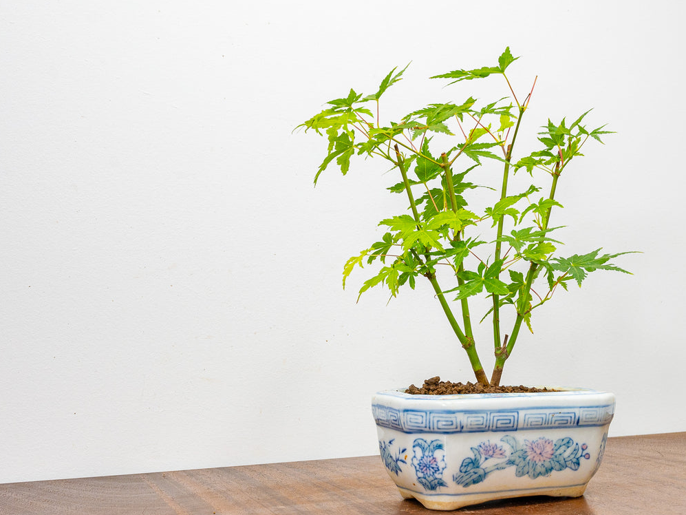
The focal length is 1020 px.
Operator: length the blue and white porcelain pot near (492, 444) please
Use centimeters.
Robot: It's about 13.0 cm long.
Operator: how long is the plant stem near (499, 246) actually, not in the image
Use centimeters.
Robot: Around 17.1 cm long.
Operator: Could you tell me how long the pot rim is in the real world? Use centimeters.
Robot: Approximately 14.4 cm.
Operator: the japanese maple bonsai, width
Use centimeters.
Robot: Roughly 19.2 cm.
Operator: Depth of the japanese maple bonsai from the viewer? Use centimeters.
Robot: Approximately 67.4 cm.
